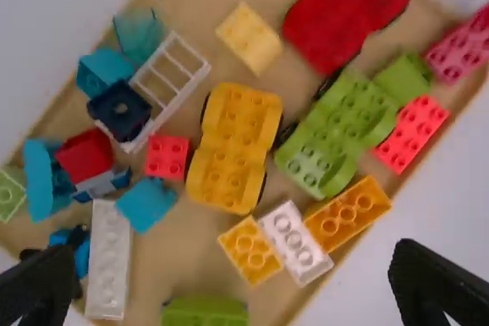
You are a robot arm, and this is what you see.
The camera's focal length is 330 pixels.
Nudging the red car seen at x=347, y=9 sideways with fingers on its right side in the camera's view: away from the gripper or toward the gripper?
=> toward the gripper
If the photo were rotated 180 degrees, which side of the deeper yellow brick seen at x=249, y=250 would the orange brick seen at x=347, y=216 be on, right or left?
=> left
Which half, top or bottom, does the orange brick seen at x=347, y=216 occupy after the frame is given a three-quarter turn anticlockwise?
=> bottom
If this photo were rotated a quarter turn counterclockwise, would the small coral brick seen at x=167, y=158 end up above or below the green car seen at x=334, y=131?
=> below
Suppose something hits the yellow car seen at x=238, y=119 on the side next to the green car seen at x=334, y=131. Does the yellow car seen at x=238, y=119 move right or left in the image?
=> left
